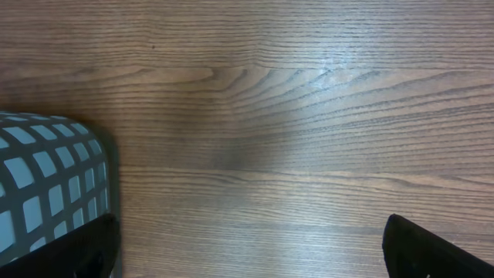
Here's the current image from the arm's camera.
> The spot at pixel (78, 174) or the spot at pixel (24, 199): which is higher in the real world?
The one that's higher is the spot at pixel (24, 199).
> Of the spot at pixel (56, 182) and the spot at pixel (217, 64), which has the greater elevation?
The one that's higher is the spot at pixel (56, 182).
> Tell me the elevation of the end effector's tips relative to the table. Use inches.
To bring its tips level with the table, the hand must descend 8.3 in.
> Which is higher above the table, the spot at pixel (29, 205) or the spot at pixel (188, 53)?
Of the spot at pixel (29, 205) and the spot at pixel (188, 53), the spot at pixel (29, 205) is higher.
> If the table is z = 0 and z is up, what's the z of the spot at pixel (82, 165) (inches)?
Relative to the table, the height of the spot at pixel (82, 165) is 3.4 in.
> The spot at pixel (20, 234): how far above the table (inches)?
The spot at pixel (20, 234) is 6.2 in above the table.
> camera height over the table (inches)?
The lens's height over the table is 11.7 in.
